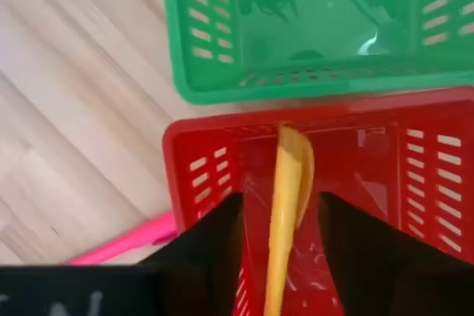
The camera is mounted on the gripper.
Query: The gripper should point straight at the red bin at (447, 171). How far must it move in each in-plane direction?
a. right: 2.6 inches and up: 0.4 inches
b. left: 2.6 inches and up: 0.4 inches
Result: a. right: 2.6 inches and up: 0.4 inches
Query: How far must you still advance to be level with the red bin at (447, 171)?
a. 0.9 inches
b. 0.5 inches
Result: b. 0.5 inches
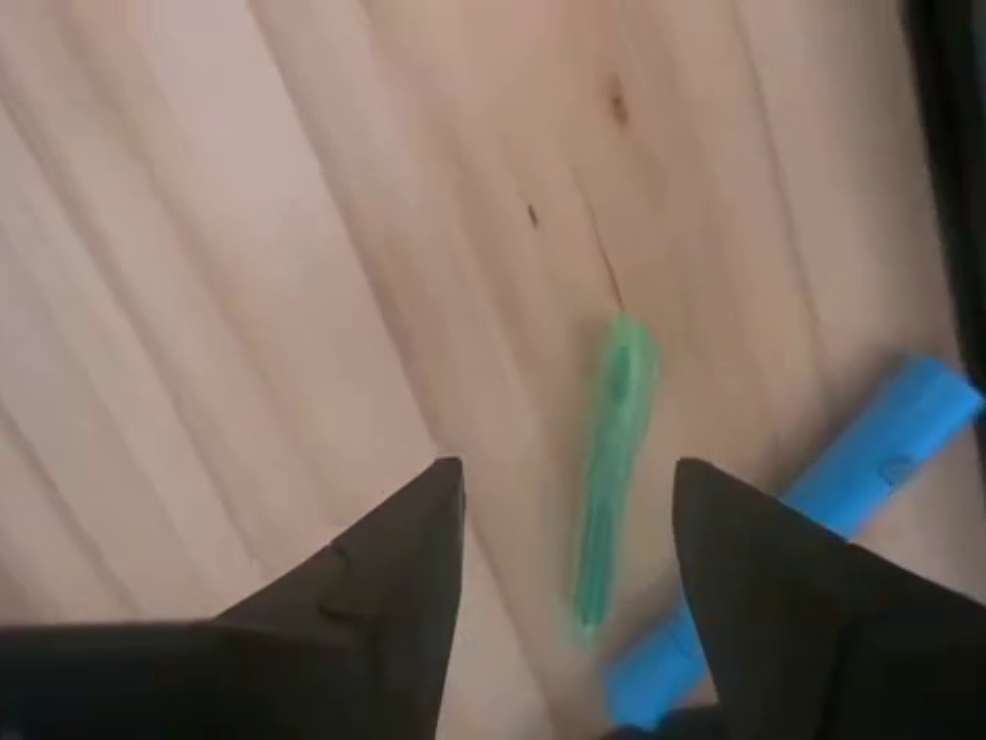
Query: How far must you still advance to be level with the green marker?
a. 2.1 inches
b. 4.5 inches
c. 9.3 inches
d. 1.0 inches
Result: a. 2.1 inches
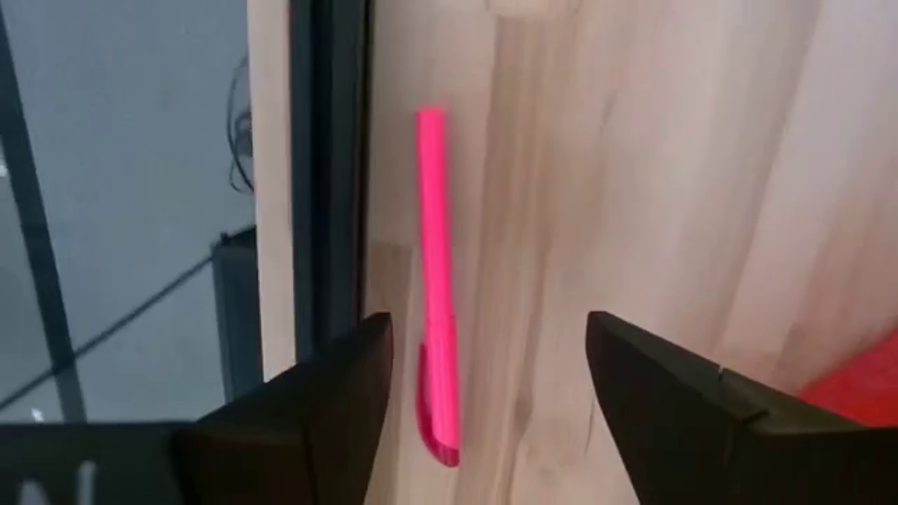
Query: How far must you still advance to be level with the black frame rail?
a. 1.1 inches
b. 0.5 inches
c. 1.7 inches
d. 0.7 inches
Result: c. 1.7 inches
